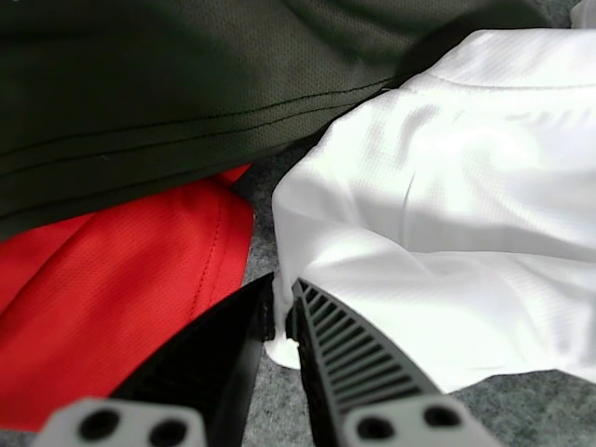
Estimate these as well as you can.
### i need the depth for the red shirt at [102, 307]
16.2cm.

### Tell me the distance between the camera and the black shirt at [168, 84].
13.6cm.

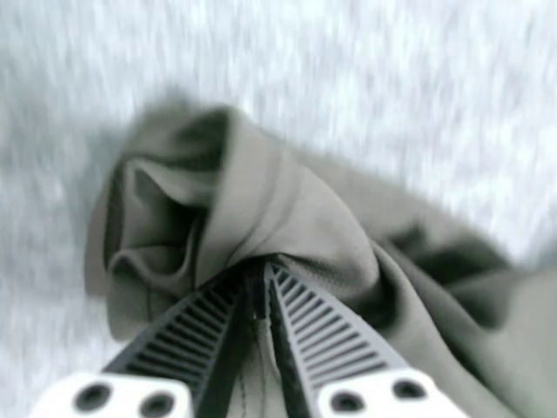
### i need the depth for the spot at pixel [339, 347]
8.7cm.

### Tell me the distance between the camera and the spot at pixel [433, 398].
7.1cm.

